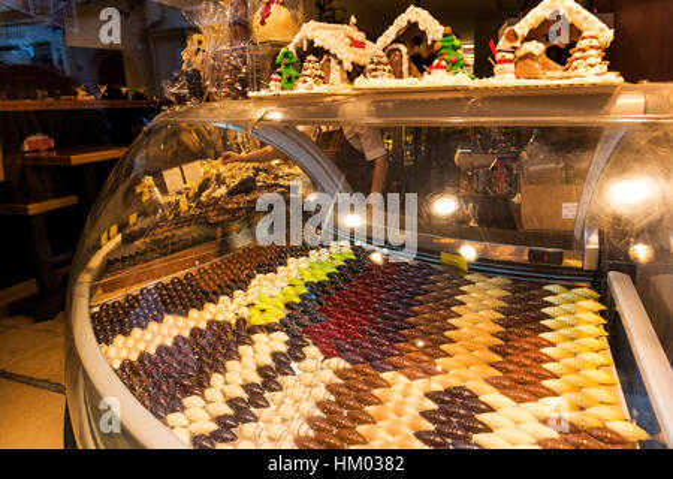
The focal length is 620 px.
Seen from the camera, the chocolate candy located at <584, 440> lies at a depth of 64.6 cm.
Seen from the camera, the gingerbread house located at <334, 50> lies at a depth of 91.3 cm.
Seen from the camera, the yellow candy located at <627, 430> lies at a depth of 65.7 cm.
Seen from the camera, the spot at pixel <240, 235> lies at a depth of 118.0 cm.
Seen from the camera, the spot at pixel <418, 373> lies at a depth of 76.9 cm.
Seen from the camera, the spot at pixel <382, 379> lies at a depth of 76.0 cm.
